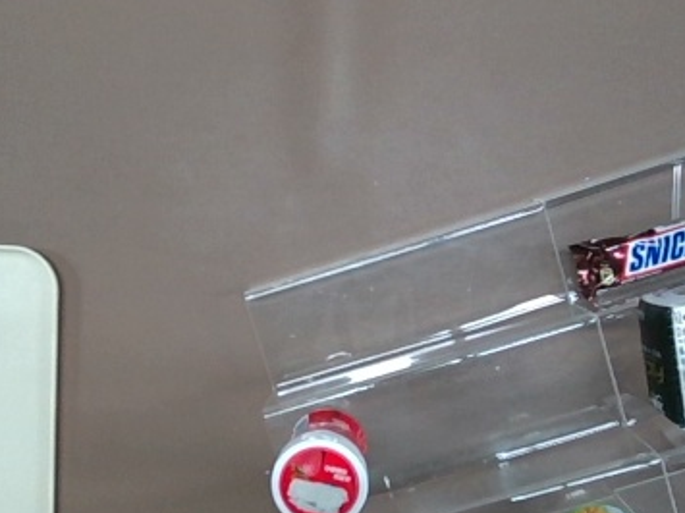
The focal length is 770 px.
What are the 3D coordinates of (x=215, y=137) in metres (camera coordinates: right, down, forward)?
(-0.096, -0.089, 0.585)

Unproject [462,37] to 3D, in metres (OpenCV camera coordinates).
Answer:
(0.087, -0.158, 0.572)

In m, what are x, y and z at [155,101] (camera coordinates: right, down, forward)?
(-0.141, -0.116, 0.587)

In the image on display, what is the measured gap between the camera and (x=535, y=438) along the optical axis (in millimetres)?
573

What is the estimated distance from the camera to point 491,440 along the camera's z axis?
57.7cm

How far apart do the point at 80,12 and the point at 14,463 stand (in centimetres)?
35.3

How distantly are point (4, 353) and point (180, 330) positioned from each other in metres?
0.141

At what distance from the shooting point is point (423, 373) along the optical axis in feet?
1.881

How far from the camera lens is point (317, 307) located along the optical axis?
0.581 metres

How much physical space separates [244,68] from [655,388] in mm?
364

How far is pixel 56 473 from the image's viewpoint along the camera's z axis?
599mm

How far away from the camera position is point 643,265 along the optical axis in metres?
0.486

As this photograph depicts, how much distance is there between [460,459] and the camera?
0.578m

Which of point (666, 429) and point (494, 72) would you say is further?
point (494, 72)

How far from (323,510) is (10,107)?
0.398 m

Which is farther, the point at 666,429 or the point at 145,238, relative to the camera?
the point at 145,238

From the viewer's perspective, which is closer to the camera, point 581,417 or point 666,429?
point 666,429

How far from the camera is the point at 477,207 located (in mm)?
573

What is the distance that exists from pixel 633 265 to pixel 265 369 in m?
0.276

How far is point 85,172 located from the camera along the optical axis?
0.593 metres

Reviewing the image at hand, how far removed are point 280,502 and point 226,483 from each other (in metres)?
0.199
